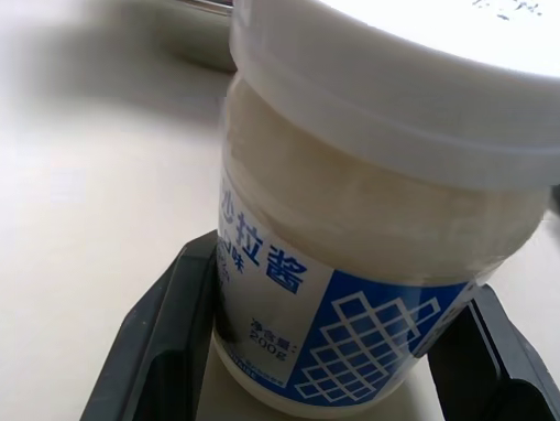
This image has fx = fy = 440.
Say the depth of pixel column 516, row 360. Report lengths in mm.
That's 68 mm.

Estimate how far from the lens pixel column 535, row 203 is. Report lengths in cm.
Roughly 5.9 cm from the viewpoint.

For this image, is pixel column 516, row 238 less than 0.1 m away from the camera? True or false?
true

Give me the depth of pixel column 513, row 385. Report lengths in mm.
67 mm or so.

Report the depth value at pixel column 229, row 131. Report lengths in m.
About 0.065 m from the camera.

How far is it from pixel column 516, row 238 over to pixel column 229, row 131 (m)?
Estimated: 0.044 m.

